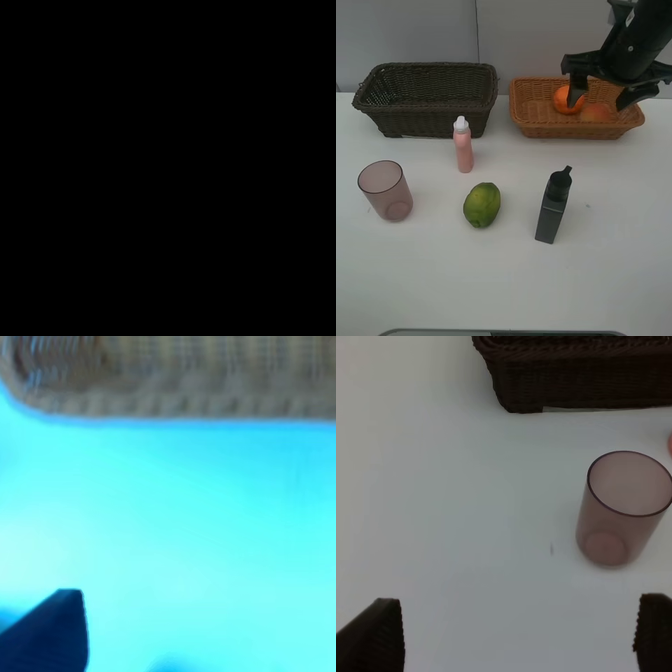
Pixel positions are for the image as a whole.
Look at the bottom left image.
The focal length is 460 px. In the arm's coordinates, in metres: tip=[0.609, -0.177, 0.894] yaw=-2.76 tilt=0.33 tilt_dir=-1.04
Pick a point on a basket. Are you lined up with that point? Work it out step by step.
Basket: pixel (212, 359)
Where the gripper would land: (246, 524)
Gap right in the picture ≈ -0.020 m
Gap up in the picture ≈ 0.098 m
Picture right, in the arm's axes = (cos(yaw), sin(yaw)) = (cos(-2.76), sin(-2.76)) = (-0.928, -0.372)
Picture up, in the arm's axes = (-sin(yaw), cos(yaw)) = (0.372, -0.928)
Move = gap right × picture right + gap up × picture up = -0.020 × (-0.928, -0.372) + 0.098 × (0.372, -0.928) = (0.055, -0.084) m
Goal = tip + move = (0.609, -0.177) + (0.055, -0.084) = (0.664, -0.261) m
Distance to move = √(0.055² + (-0.084)²) = 0.100 m
Lined up (within 0.02 m)? 0.100 ≥ 0.02, so no
